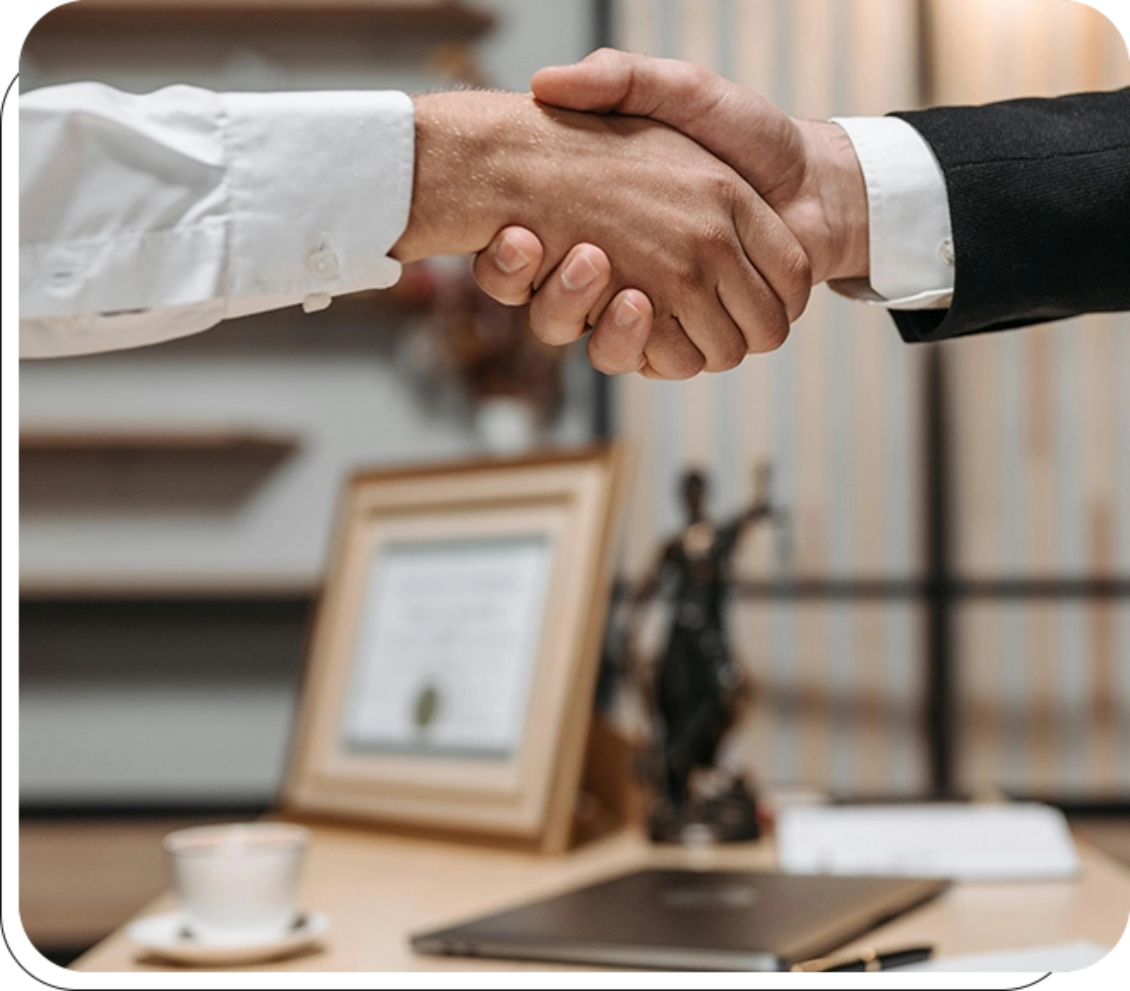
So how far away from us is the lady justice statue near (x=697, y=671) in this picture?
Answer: ~145.9 centimeters.
